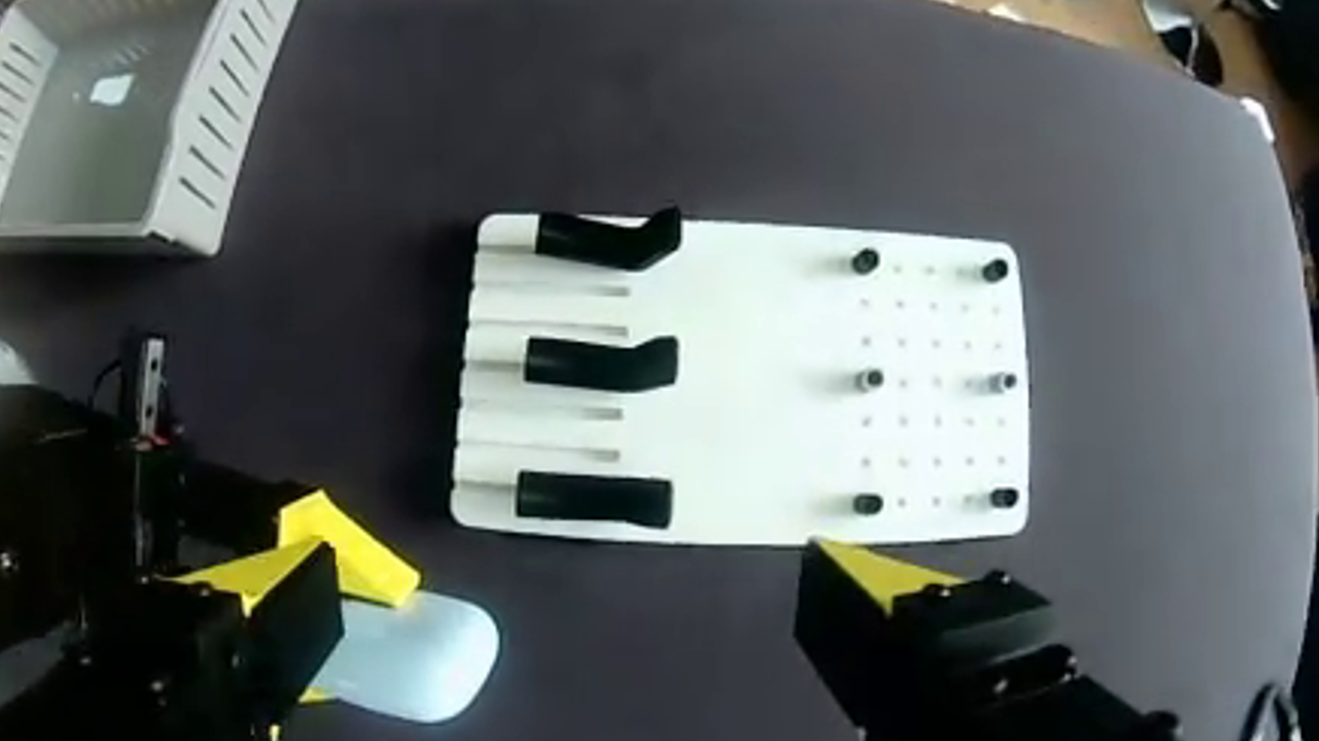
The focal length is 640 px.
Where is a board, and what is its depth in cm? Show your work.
Location: (930, 394)
Opposite edges: (737, 542), (745, 222)
Apparent span = sqrt((745 - 737)^2 + (542 - 222)^2) = 320 px
Actual span: about 15.8 cm
Depth = focal length * actual span / apparent span = 640 * 15.8 / 320 = 31.6 cm
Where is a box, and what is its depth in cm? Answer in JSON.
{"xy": [116, 77], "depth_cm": 40.1}
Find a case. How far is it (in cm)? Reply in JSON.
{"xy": [418, 660], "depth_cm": 14.2}
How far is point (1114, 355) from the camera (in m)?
0.288
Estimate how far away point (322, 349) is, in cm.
32.8
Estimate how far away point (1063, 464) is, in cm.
27.8
